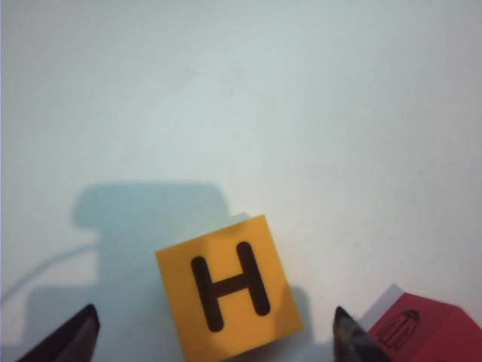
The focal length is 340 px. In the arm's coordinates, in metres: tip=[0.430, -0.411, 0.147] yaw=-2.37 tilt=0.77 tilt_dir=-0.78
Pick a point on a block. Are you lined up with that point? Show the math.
Block: pixel (230, 296)
Going straight down, the gripper lands at: (225, 304)
Gap right in the picture ≈ 0.002 m
Gap up in the picture ≈ 0.004 m
Picture right, in the arm's axes = (cos(yaw), sin(yaw)) = (cos(-2.37), sin(-2.37)) = (-0.717, -0.697)
Picture up, in the arm's axes = (-sin(yaw), cos(yaw)) = (0.697, -0.717)
Move = gap right · picture right + gap up · picture up = 0.002 · (-0.717, -0.697) + 0.004 · (0.697, -0.717) = (0.001, -0.004) m
Target = tip + move = (0.430, -0.411) + (0.001, -0.004) = (0.431, -0.415) m
Length of the move = √(0.001² + (-0.004)²) = 0.004 m
Lined up (within 0.02 m)? 0.004 < 0.02, so yes
